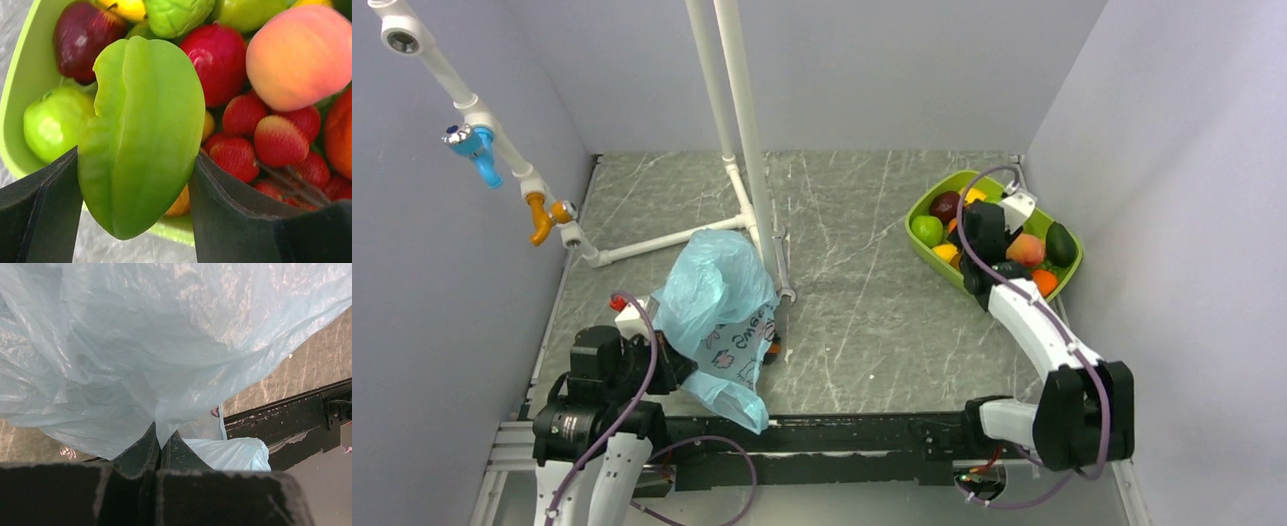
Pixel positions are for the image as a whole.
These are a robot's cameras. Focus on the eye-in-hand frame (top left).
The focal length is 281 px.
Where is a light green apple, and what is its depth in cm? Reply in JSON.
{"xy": [53, 124], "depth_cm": 25.0}
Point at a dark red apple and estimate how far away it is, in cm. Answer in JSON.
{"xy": [82, 31], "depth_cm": 27.6}
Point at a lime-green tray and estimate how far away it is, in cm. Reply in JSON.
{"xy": [13, 112], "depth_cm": 26.7}
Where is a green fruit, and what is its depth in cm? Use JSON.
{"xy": [143, 124], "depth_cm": 11.5}
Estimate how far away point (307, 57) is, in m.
0.19
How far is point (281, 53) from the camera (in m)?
0.19
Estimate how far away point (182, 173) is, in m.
0.12
